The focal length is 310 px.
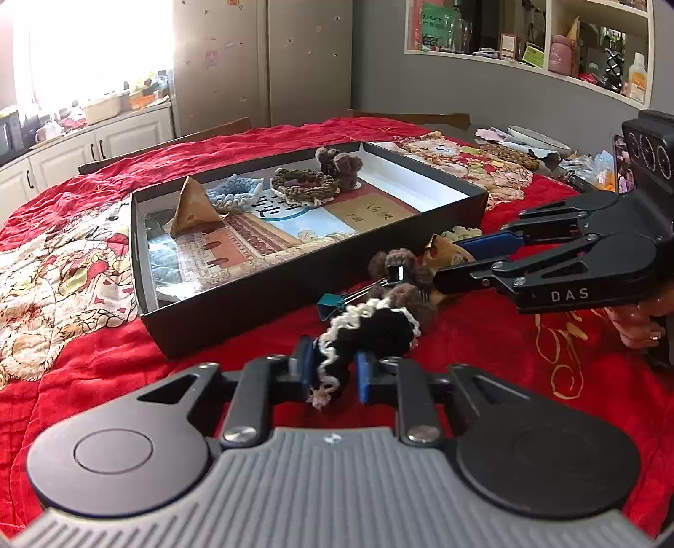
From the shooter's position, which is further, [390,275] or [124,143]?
[124,143]

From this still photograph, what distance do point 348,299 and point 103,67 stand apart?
228.4cm

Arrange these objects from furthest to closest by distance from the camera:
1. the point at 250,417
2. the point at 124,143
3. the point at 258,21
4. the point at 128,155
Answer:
the point at 124,143 → the point at 258,21 → the point at 128,155 → the point at 250,417

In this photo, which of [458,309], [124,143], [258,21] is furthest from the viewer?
[124,143]

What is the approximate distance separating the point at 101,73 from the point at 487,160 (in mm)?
2230

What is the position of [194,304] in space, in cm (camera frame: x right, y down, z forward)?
(-7.7, 2.0, 16.1)

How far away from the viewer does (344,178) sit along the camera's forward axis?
1.136 feet

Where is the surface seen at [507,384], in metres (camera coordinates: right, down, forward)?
(0.051, 0.034, 0.078)

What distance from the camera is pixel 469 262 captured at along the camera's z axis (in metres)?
0.196

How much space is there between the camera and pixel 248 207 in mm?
325

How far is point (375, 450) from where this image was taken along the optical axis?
0.055 meters

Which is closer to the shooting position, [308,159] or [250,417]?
[250,417]

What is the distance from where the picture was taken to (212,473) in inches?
1.81

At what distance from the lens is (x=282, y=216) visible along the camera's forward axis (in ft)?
1.011

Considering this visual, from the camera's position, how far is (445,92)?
111.5 cm

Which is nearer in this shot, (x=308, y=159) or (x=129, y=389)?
(x=129, y=389)

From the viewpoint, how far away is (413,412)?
69mm

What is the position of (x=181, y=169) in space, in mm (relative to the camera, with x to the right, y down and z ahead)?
(-246, -159, 445)

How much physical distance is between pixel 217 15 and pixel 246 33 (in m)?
0.171

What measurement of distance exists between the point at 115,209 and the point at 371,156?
1.185 ft

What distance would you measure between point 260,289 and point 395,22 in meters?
1.581

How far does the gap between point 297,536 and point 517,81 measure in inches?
48.36

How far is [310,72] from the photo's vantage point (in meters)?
1.348
